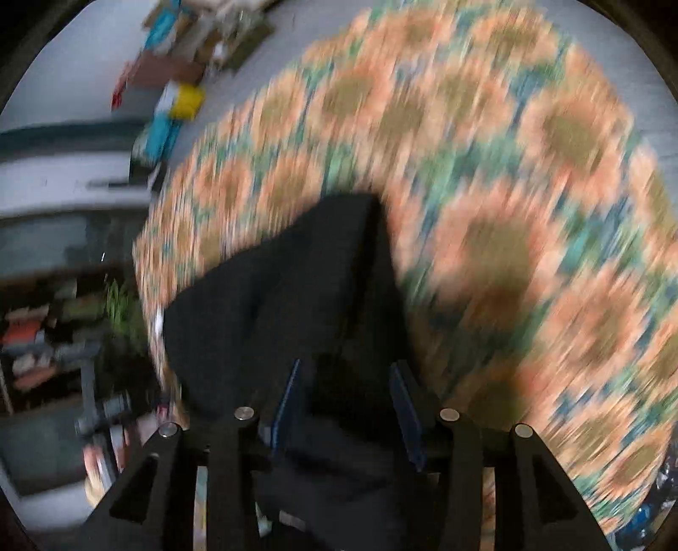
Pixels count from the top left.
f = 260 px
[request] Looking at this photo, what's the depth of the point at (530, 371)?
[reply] 13.1 centimetres
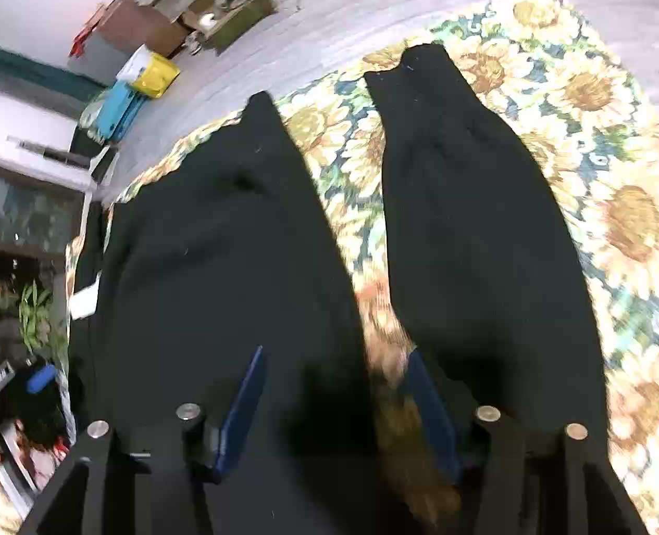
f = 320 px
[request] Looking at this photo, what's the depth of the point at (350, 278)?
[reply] 20.4 centimetres
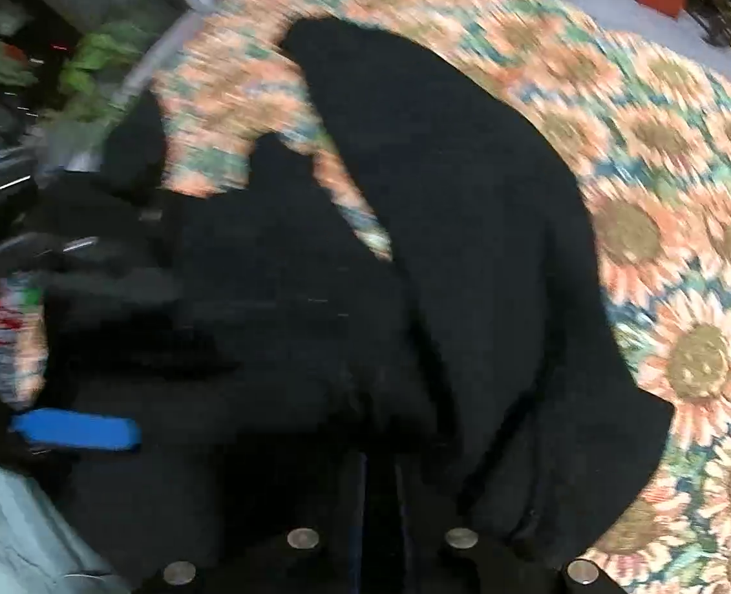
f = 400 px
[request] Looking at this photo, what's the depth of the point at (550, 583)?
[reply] 6.1 centimetres
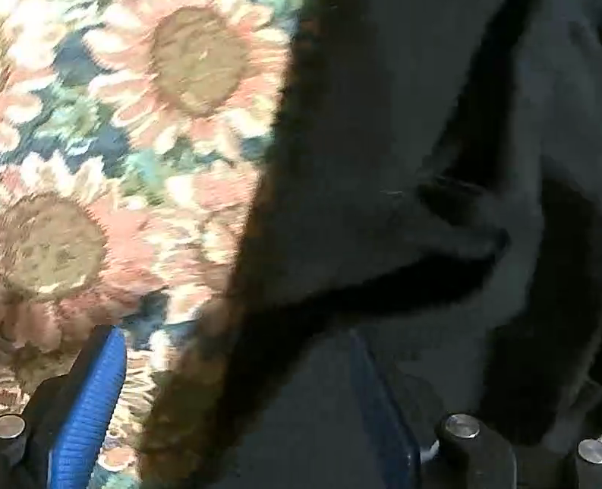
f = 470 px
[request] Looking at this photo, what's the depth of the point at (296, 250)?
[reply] 19.8 centimetres
